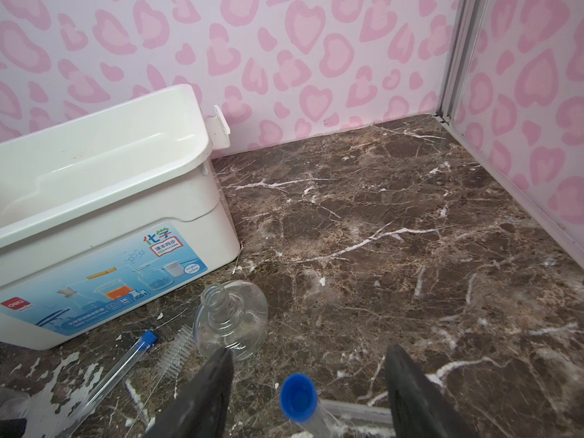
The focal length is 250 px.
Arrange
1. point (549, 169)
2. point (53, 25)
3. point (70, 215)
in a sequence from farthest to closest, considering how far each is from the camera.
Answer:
point (53, 25) → point (549, 169) → point (70, 215)

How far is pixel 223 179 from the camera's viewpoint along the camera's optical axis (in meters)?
0.509

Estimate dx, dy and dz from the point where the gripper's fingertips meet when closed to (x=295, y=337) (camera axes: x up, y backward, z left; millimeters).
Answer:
(-75, -184, 0)

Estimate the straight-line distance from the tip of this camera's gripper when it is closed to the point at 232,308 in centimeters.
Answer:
16.7

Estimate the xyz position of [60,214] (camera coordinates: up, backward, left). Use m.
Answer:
(0.004, -0.212, 0.188)

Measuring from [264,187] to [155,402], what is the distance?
32.2 cm

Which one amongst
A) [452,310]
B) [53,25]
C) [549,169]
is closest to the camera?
[452,310]

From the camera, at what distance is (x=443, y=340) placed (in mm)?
243

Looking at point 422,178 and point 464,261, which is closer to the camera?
point 464,261

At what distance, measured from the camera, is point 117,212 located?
0.241 meters

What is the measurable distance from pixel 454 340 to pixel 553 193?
30.1cm

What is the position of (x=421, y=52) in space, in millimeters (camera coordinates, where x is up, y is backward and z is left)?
(318, -484, -264)

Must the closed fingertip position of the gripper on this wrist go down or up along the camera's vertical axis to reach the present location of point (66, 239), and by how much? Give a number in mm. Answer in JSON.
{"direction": "up", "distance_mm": 33}

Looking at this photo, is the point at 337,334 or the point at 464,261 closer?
the point at 337,334

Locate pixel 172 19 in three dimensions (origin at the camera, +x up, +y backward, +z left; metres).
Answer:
(0.325, -0.441, 0.205)

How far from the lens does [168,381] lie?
27.7 cm

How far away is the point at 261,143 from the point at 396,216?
0.368 metres

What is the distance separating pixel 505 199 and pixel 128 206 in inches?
18.73

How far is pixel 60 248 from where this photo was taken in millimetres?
242

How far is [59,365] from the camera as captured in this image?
1.045ft

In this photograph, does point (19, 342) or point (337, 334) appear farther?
point (19, 342)

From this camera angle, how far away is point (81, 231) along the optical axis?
9.41 inches

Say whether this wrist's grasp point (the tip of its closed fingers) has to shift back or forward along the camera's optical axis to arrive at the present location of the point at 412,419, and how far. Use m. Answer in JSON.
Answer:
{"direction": "back", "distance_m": 0.025}

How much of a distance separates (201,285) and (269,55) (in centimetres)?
41.3

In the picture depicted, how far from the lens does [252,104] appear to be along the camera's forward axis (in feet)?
1.763

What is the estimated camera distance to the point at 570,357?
212 mm

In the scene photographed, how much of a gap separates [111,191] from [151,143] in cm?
22.3
